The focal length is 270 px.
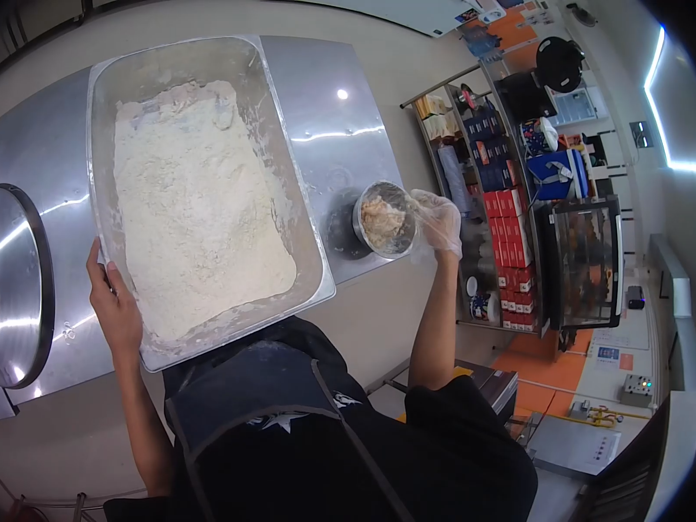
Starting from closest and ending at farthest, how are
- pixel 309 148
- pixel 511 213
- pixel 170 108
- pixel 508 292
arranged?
pixel 170 108 < pixel 309 148 < pixel 511 213 < pixel 508 292

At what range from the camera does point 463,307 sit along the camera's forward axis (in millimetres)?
2093

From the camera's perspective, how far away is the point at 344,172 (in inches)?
24.58

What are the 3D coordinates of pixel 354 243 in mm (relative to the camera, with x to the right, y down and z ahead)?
(15, -40, 632)

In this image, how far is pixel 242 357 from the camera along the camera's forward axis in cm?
32.1

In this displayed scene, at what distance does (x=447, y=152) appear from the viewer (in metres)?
1.866

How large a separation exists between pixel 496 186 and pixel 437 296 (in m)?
1.537

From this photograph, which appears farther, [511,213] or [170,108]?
[511,213]

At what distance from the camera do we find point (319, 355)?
438mm

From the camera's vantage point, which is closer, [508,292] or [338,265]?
[338,265]

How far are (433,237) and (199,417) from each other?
415mm

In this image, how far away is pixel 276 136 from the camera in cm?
40.4

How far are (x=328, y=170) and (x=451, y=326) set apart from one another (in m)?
0.424

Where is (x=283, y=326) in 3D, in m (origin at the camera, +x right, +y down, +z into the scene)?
(-0.109, 0.111, 0.437)

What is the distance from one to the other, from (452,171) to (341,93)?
4.990 feet

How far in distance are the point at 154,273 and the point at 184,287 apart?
0.058 m

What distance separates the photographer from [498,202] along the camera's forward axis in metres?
1.600

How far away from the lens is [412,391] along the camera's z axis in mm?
356

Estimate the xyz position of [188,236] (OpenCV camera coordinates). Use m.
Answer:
(-0.273, -0.045, 0.404)

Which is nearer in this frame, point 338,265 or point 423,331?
point 423,331

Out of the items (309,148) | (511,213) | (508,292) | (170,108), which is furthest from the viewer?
(508,292)

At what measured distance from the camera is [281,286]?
478 mm

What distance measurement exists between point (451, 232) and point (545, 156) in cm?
161.3
